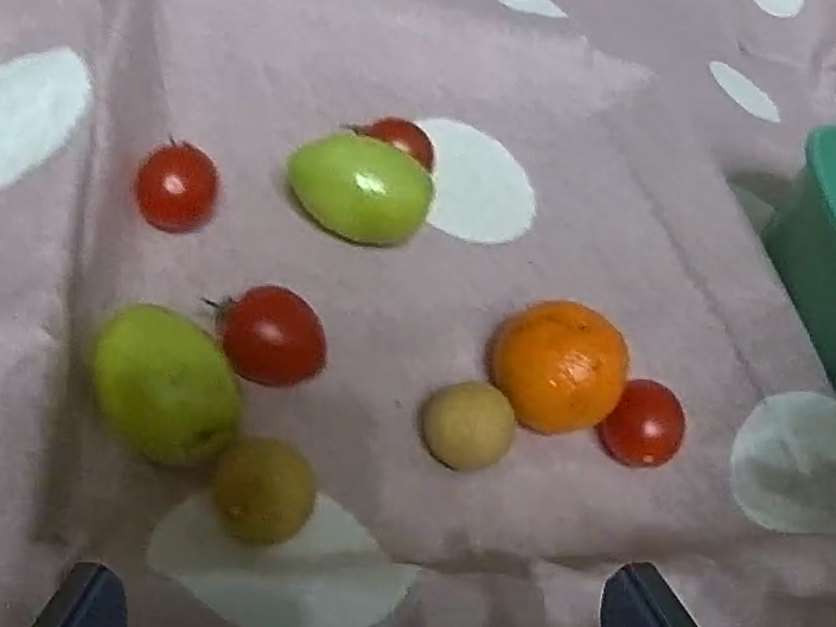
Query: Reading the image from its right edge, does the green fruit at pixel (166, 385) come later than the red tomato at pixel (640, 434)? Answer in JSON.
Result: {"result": "yes"}
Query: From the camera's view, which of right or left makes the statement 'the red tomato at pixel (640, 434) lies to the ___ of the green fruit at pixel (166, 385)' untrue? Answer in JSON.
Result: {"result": "left"}
